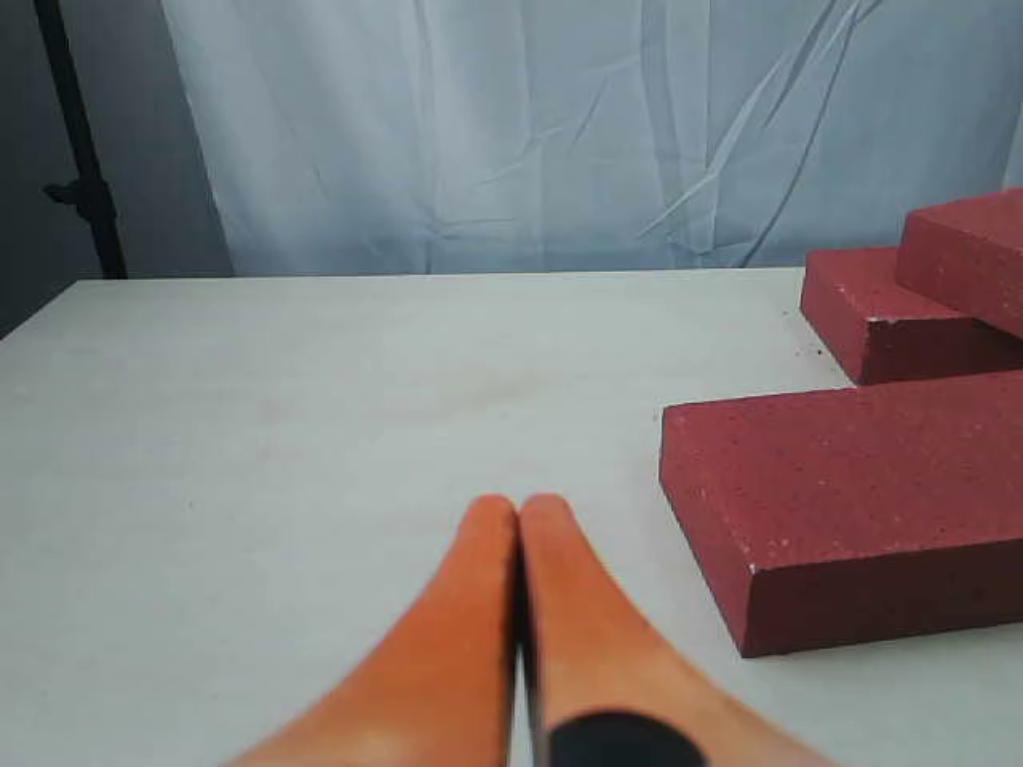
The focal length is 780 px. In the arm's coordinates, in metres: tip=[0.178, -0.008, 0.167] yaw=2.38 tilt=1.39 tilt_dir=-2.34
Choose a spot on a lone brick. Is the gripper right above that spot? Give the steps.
Lone brick: at (847, 497)
Spot straight below the gripper: below the image
Offset right in the image: about 0.144 m
Offset up in the image: about 0.171 m
Image right, in the arm's axes = (cos(yaw), sin(yaw)) = (cos(2.38), sin(2.38)) = (-0.724, 0.690)
Image up, in the arm's axes = (-sin(yaw), cos(yaw)) = (-0.690, -0.724)
Move = offset right * image right + offset up * image up = 0.144 * (-0.724, 0.690) + 0.171 * (-0.690, -0.724) = (-0.222, -0.024) m
Target = tip + move = (0.178, -0.008) + (-0.222, -0.024) = (-0.044, -0.032) m
Length of the move = sqrt((-0.222)^2 + (-0.024)^2) = 0.223 m
Lined up (within 0.02 m)? 0.223 >= 0.02, so no
